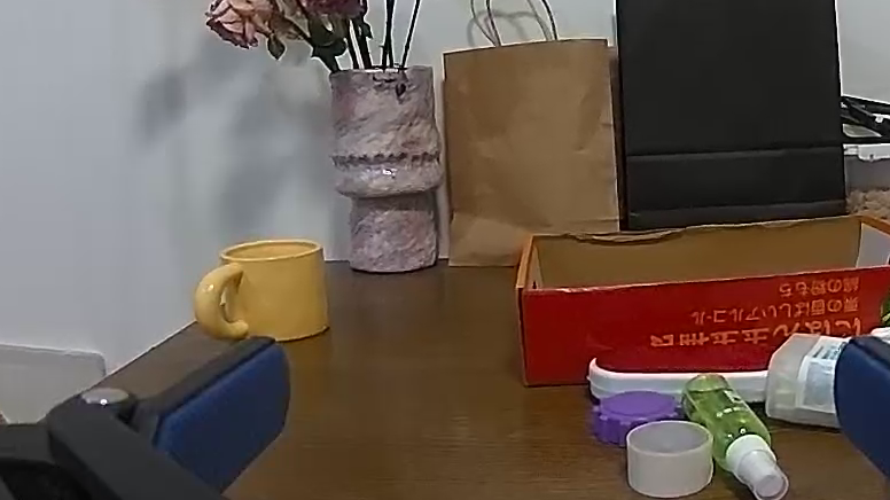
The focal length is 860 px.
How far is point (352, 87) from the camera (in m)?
0.97
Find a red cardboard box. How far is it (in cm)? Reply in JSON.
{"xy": [699, 296], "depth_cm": 57.7}
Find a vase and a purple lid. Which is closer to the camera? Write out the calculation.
Vase: at (387, 140), depth ≈ 97.0 cm
Purple lid: at (616, 415), depth ≈ 48.0 cm
Depths: 48.0 < 97.0
Closer: purple lid
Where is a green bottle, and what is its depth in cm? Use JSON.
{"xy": [738, 436], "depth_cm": 42.4}
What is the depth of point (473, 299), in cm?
84.3
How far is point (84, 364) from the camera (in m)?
1.13
